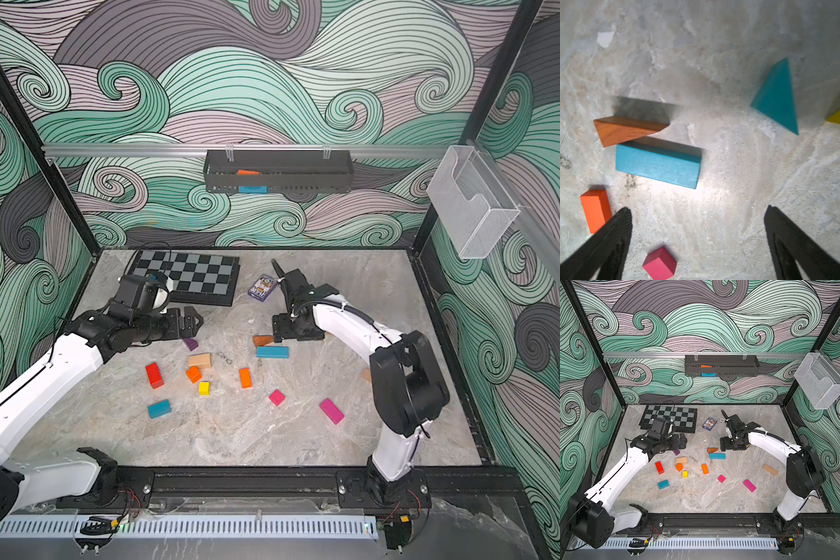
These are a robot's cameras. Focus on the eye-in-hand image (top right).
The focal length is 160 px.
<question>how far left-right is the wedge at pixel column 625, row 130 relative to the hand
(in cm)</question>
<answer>left by 6.7 centimetres</answer>
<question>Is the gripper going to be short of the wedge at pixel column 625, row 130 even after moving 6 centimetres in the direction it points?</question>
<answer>yes</answer>
